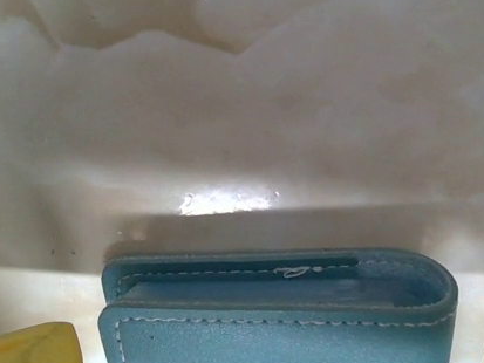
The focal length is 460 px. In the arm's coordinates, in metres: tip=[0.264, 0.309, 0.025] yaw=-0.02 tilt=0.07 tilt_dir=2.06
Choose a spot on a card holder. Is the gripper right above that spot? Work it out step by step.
Card holder: pixel (300, 347)
Going straight down, the gripper lands at: (284, 344)
Error right in the image ~ 0.003 m
Error up in the image ~ 0.003 m
Image right, in the arm's axes = (cos(yaw), sin(yaw)) = (cos(-0.02), sin(-0.02)) = (1.000, -0.020)
Image up, in the arm's axes = (-sin(yaw), cos(yaw)) = (0.020, 1.000)
Move = error right * image right + error up * image up = 0.003 * (1.000, -0.020) + 0.003 * (0.020, 1.000) = (0.003, 0.003) m
New position = tip + move = (0.264, 0.309) + (0.003, 0.003) = (0.267, 0.312) m
Distance to move = sqrt(0.003**2 + 0.003**2) = 0.004 m
Lined up (within 0.02 m)? 0.004 < 0.02, so yes
